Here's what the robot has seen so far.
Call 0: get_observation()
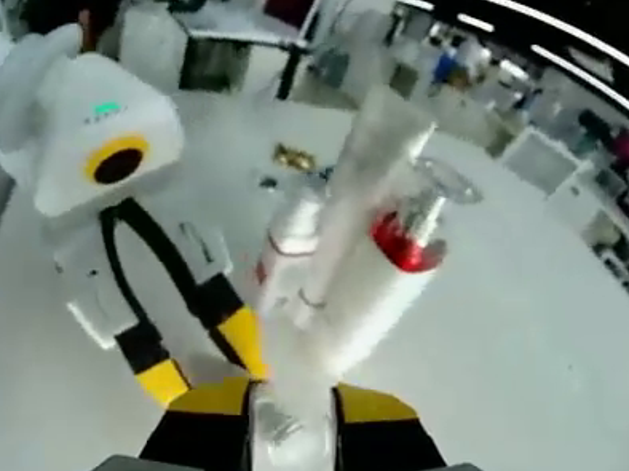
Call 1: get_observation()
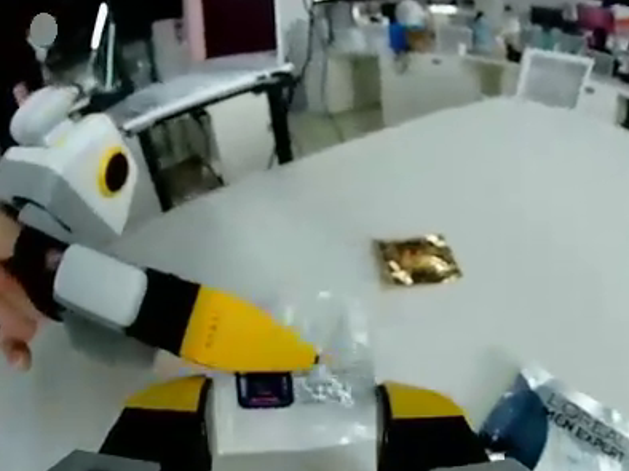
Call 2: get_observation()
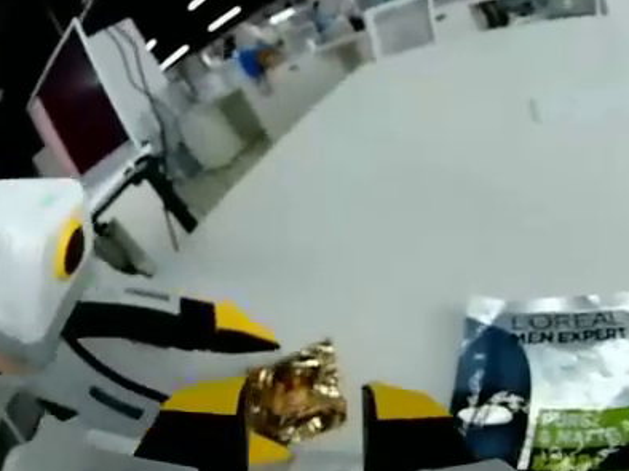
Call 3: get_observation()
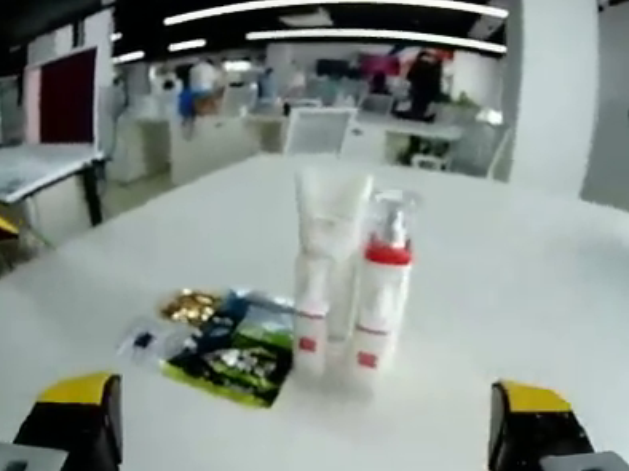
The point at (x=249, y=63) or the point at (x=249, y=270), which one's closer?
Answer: The point at (x=249, y=270)
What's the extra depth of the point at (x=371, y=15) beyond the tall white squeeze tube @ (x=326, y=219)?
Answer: 11.4 ft
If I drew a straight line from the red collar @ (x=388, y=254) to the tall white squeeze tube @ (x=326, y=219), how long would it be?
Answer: 0.2 ft
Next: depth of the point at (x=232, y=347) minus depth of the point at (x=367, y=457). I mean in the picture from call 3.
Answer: 0.3 ft
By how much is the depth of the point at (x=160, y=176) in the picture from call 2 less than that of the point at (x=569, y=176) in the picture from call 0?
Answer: 2.6 ft
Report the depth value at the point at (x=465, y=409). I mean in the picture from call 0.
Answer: 0.8 ft
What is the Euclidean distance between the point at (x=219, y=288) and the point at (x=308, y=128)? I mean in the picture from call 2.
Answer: 1.3 ft
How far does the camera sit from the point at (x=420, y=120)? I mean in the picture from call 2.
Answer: 1.3 ft
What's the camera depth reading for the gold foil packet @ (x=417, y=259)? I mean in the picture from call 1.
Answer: 0.9 ft
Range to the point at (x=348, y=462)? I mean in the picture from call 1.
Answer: 0.5 ft
